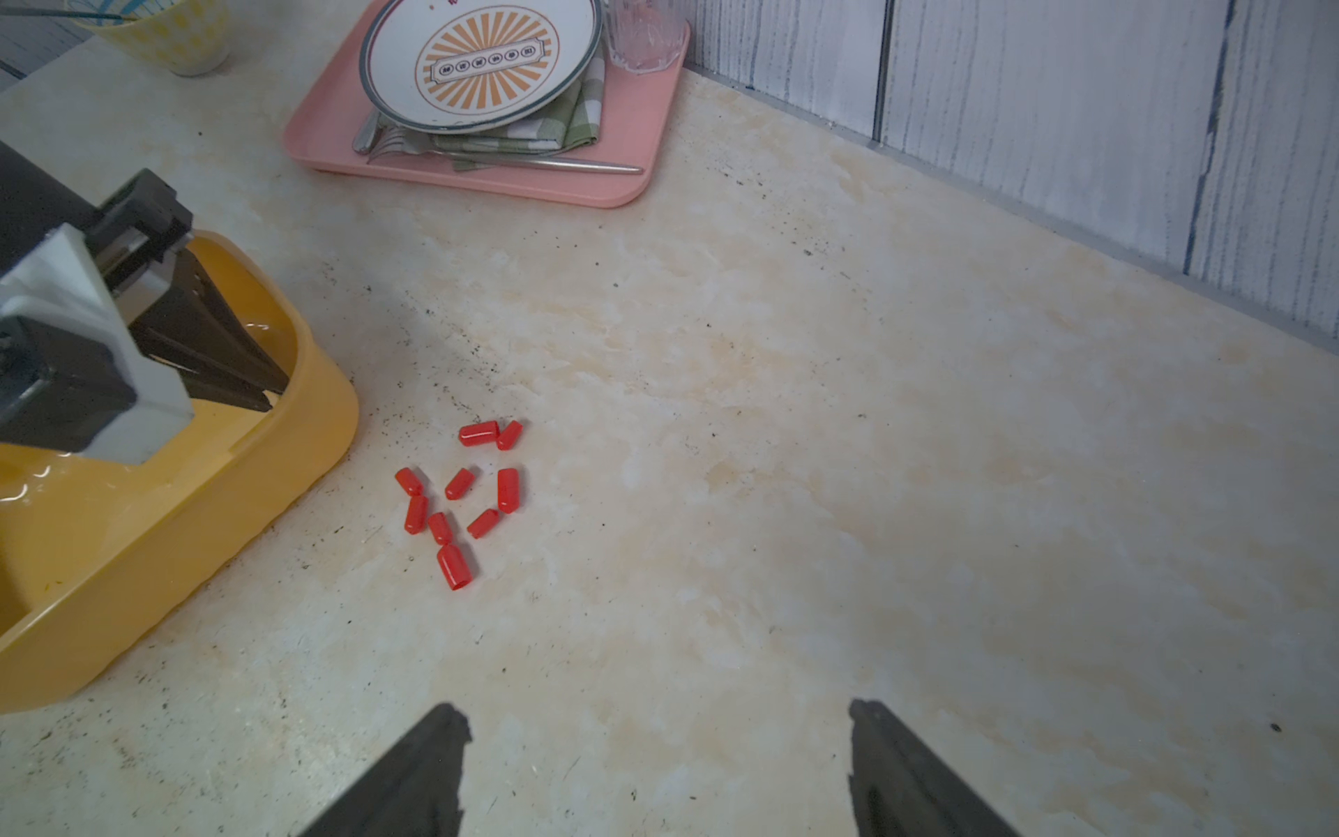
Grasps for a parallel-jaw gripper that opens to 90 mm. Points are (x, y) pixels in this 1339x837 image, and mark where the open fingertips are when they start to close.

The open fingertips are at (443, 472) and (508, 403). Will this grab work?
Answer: No

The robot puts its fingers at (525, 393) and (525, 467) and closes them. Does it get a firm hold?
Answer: No

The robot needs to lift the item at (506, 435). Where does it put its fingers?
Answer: [[469, 476], [485, 399]]

